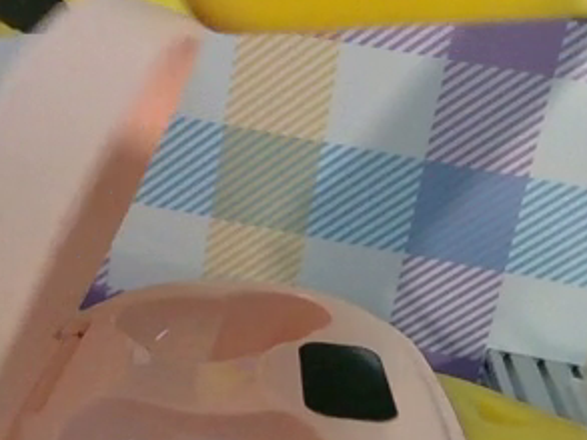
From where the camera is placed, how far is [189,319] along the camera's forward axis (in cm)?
9.3

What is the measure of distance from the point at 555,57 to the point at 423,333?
0.881 feet

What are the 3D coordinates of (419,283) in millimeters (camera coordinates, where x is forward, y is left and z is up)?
(721, -111, -54)

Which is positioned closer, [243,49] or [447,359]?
[243,49]

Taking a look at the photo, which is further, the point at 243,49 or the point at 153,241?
the point at 153,241

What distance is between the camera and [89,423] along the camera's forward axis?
0.222 ft

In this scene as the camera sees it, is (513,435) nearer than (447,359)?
Yes

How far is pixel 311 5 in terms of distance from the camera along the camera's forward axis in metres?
0.067

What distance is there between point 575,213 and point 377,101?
0.636 feet

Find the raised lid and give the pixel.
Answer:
(17,253)

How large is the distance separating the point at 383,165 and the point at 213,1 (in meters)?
0.625

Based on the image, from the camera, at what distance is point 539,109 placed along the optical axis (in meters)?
0.661

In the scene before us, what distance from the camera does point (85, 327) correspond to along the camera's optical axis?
0.084 m

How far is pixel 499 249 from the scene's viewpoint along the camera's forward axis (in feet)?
2.314

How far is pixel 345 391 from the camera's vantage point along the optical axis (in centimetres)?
7.5

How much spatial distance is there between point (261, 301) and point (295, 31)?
0.125ft

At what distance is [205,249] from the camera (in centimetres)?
72.5

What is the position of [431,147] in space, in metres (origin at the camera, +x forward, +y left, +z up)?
(0.678, -0.116, 0.063)
